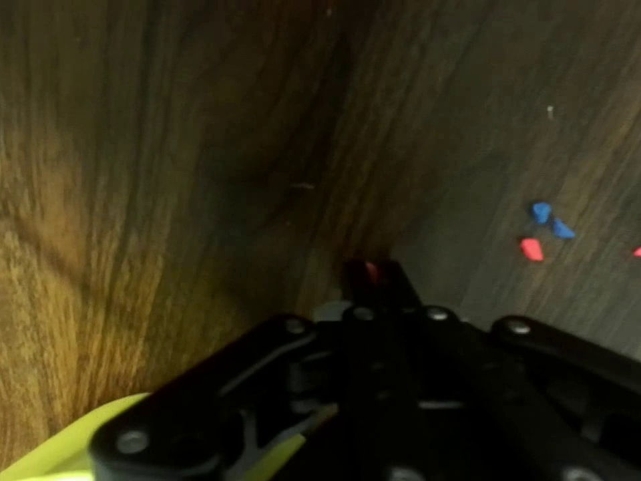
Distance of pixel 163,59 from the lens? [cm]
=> 14.1 centimeters.
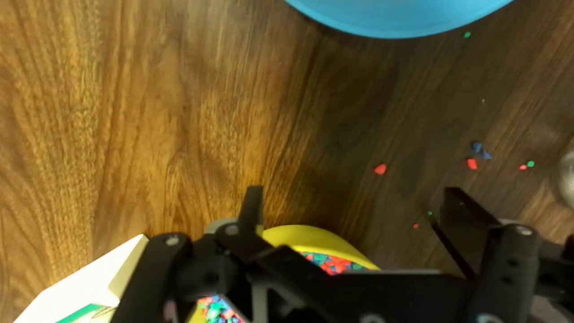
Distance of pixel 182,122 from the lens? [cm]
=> 24.0 centimeters.
